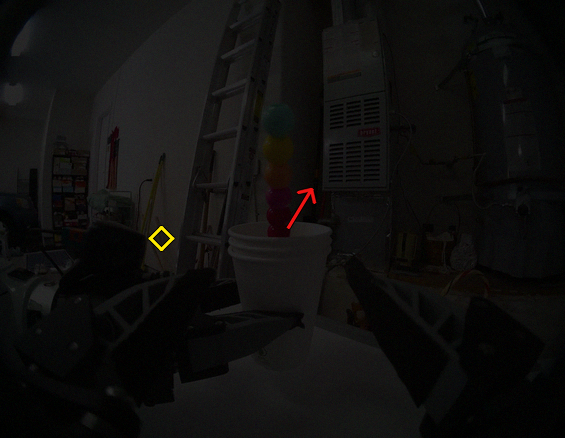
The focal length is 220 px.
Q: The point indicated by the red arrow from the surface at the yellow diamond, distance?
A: Roughly 5.2 feet.
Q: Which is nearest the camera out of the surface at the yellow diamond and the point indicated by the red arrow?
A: The point indicated by the red arrow.
